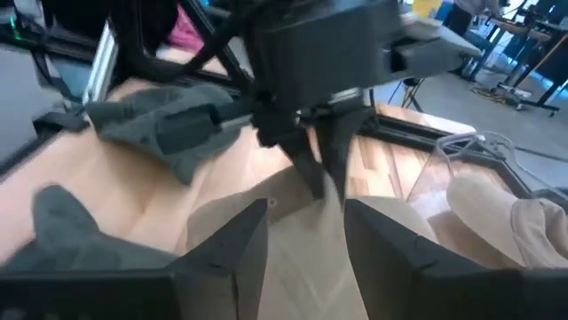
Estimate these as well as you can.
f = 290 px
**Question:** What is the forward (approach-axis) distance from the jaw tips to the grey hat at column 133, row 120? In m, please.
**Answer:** About 0.258 m

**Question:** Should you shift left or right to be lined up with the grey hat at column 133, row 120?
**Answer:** Left

